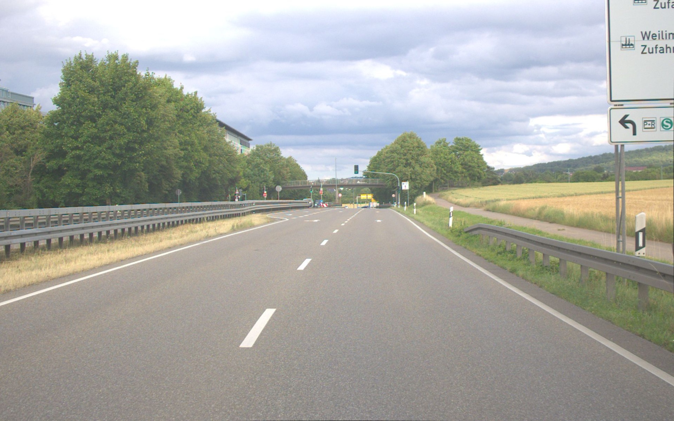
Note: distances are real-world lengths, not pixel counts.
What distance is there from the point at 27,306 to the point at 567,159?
8978mm

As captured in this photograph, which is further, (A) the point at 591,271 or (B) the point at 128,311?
(A) the point at 591,271

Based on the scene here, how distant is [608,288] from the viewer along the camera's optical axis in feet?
61.7

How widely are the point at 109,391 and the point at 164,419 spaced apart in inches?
51.1

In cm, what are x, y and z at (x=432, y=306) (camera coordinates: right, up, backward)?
(129, -132, -1592)

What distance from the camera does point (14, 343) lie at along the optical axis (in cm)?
1198

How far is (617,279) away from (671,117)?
351 centimetres

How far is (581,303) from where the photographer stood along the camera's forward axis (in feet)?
53.9

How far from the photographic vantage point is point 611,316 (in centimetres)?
1469

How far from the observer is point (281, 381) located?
9597 mm

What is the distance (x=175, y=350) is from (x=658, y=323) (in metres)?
5.84

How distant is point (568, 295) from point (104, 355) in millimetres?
8829

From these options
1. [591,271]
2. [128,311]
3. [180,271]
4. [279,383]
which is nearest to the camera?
[279,383]

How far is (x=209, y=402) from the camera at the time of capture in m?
8.67

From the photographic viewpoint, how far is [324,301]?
1650 cm

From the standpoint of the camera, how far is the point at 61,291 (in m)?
17.9

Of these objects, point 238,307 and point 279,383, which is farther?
point 238,307

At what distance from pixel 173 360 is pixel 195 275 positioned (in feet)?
35.4

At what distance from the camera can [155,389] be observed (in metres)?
9.26

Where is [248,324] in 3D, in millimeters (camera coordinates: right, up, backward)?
(-981, -1335, -13625)

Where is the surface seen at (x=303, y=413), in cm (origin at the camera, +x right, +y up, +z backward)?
(-21, -141, -827)

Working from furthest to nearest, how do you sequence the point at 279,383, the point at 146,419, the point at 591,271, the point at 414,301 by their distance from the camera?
the point at 591,271 > the point at 414,301 > the point at 279,383 > the point at 146,419

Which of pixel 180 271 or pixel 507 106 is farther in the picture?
pixel 180 271
